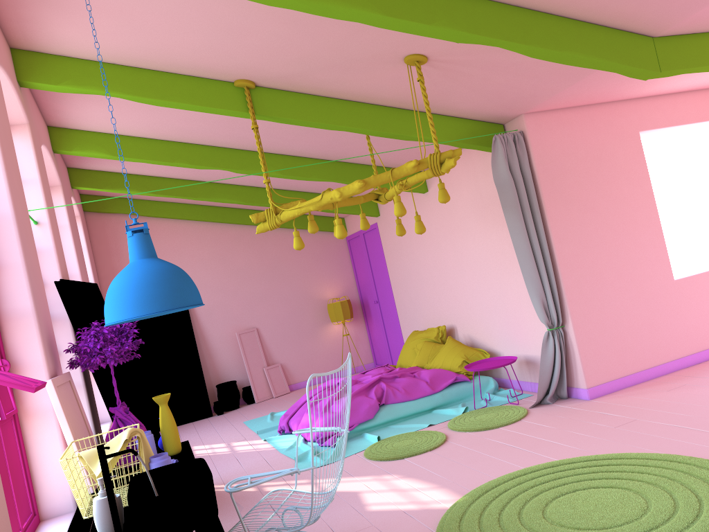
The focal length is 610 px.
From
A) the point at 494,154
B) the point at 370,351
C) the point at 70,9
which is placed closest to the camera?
the point at 70,9

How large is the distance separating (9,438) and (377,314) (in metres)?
8.15

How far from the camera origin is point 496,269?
23.6 ft

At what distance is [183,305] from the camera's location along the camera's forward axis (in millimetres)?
3166

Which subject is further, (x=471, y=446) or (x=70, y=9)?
(x=471, y=446)

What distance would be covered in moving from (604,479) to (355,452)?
2695mm

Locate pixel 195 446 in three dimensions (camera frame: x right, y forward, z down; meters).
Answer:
(-2.11, 8.16, 2.30)

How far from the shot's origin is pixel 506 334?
23.8 ft

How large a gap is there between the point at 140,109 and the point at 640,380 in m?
5.83

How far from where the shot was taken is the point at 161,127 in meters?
6.84

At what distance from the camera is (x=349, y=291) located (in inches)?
463

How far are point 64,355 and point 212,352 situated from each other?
570cm

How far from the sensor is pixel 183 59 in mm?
5149

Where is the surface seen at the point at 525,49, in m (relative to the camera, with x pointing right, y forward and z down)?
(1.18, 4.24, -1.54)

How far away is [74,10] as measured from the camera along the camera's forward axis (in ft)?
14.4

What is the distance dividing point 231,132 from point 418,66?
2.74m

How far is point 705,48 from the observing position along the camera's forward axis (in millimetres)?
4722

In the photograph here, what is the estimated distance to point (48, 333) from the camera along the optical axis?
3825 millimetres

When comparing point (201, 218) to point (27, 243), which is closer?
point (27, 243)

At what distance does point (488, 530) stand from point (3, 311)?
3059mm

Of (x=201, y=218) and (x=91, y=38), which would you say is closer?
(x=91, y=38)

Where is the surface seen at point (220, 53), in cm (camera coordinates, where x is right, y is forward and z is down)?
(-110, 502, -179)

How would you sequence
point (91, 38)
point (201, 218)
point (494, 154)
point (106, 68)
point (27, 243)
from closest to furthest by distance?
point (27, 243)
point (91, 38)
point (106, 68)
point (494, 154)
point (201, 218)
